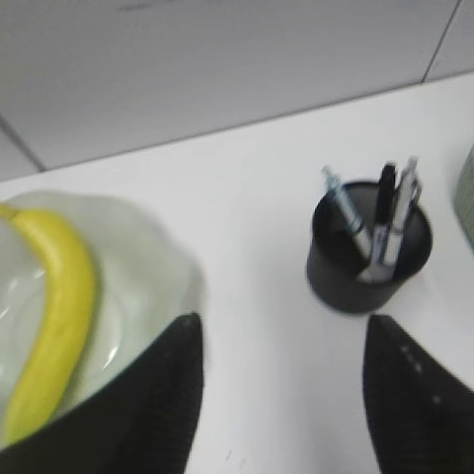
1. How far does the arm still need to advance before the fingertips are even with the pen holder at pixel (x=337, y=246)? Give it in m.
0.249 m.
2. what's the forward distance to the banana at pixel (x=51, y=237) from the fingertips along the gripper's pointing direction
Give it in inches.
9.8 in.
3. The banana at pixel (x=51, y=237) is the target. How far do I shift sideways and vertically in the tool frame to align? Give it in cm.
Left by 17.7 cm; down by 7.9 cm.
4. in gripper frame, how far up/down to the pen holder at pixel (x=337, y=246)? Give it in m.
Down by 0.086 m.
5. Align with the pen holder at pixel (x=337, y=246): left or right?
Right.
